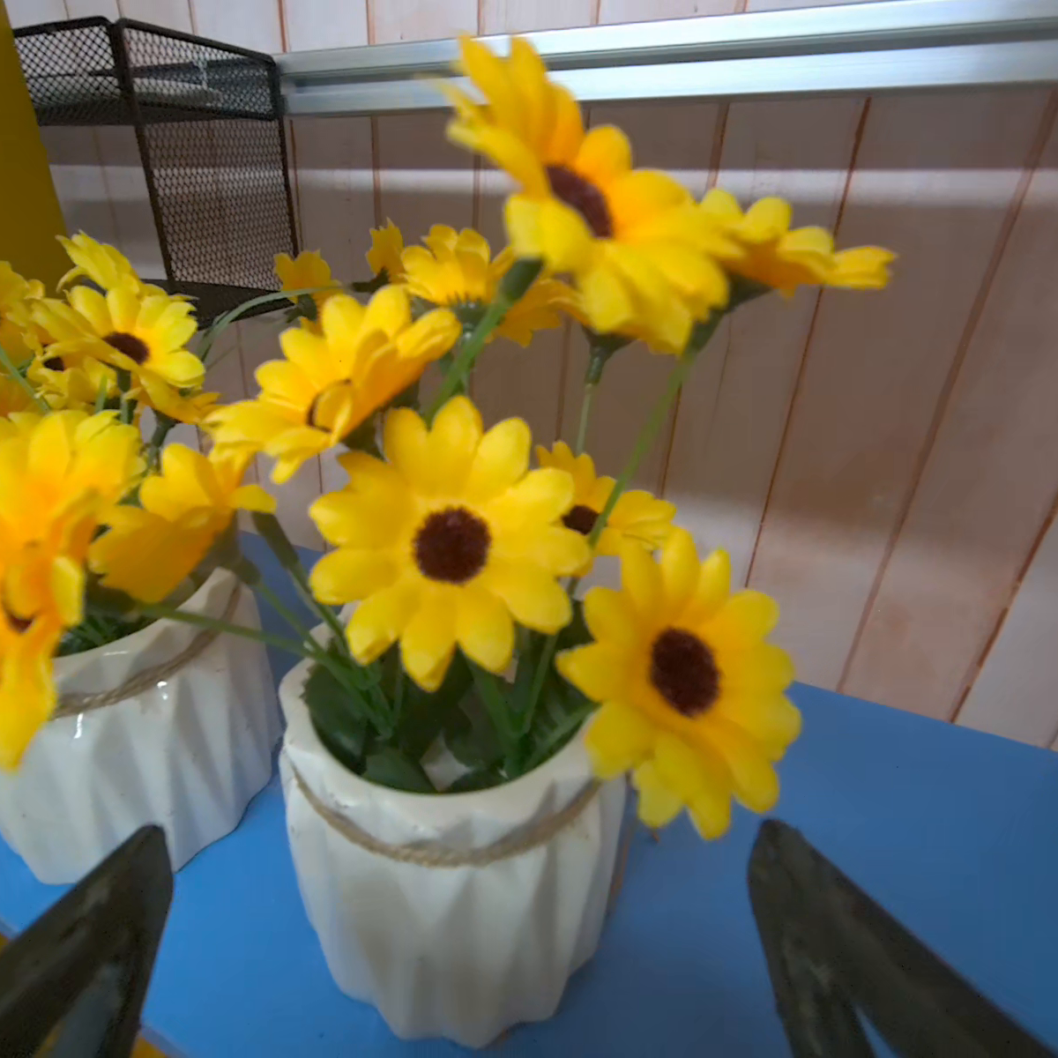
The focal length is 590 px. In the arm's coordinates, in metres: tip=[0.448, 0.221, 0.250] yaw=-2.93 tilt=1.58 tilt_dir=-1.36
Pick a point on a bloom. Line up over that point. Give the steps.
Bloom: pixel (448, 560)
Going straight down, the gripper lands at: (468, 859)
Gap right in the image ≈ -0.002 m
Gap up in the image ≈ 0.014 m
Image right, in the arm's axes = (cos(yaw), sin(yaw)) = (cos(-2.93), sin(-2.93)) = (-0.978, -0.210)
Image up, in the arm's axes = (-sin(yaw), cos(yaw)) = (0.210, -0.978)
Move = gap right · image right + gap up · image up = -0.002 · (-0.978, -0.210) + 0.014 · (0.210, -0.978) = (0.005, -0.013) m
New position = tip + move = (0.448, 0.221) + (0.005, -0.013) = (0.453, 0.208) m
Distance to move = √(0.005² + (-0.013)²) = 0.014 m
Already lined up (within 0.02 m)? 0.014 < 0.02, so yes
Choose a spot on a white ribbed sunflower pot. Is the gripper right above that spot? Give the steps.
White ribbed sunflower pot: pixel (166, 758)
Going straight down, the gripper lands at: (468, 859)
Gap right in the image ≈ -0.090 m
Gap up in the image ≈ 0.063 m
Image right, in the arm's axes = (cos(yaw), sin(yaw)) = (cos(-2.93), sin(-2.93)) = (-0.978, -0.210)
Image up, in the arm's axes = (-sin(yaw), cos(yaw)) = (0.210, -0.978)
Move = gap right · image right + gap up · image up = -0.090 · (-0.978, -0.210) + 0.063 · (0.210, -0.978) = (0.101, -0.043) m
New position = tip + move = (0.448, 0.221) + (0.101, -0.043) = (0.549, 0.178) m
Distance to move = √(0.101² + (-0.043)²) = 0.110 m
Lined up (within 0.02 m)? 0.110 ≥ 0.02, so no
